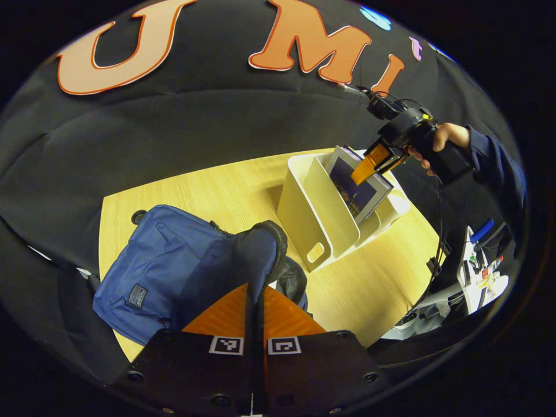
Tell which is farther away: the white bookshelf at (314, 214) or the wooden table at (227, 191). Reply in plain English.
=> Of the white bookshelf at (314, 214) and the wooden table at (227, 191), the camera is farther from the wooden table.
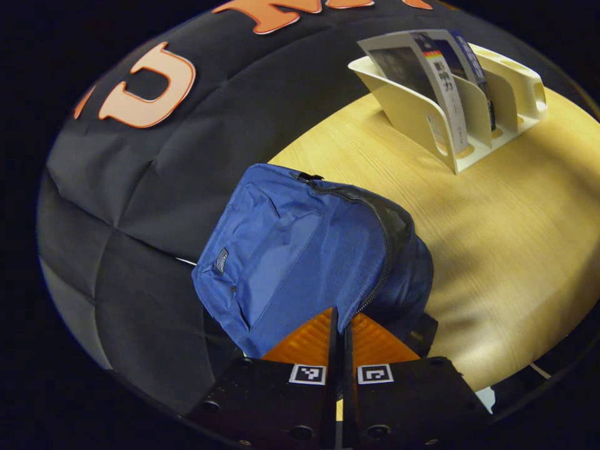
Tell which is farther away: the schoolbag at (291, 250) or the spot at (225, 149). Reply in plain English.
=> Of the schoolbag at (291, 250) and the spot at (225, 149), the camera is farther from the spot at (225, 149).
